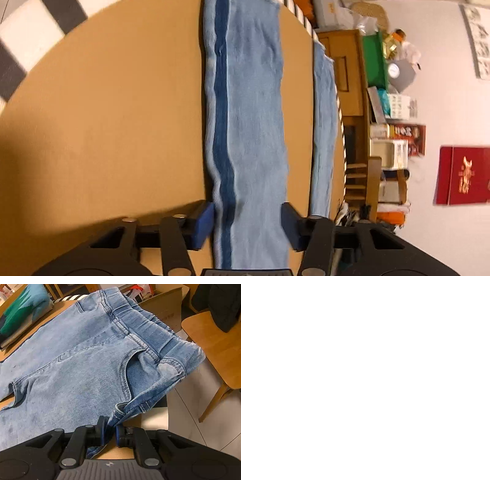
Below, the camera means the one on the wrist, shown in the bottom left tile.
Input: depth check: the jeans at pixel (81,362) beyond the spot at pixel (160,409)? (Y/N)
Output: Y
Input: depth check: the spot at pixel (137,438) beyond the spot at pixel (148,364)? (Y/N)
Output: N
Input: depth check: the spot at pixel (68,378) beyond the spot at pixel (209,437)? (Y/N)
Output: N
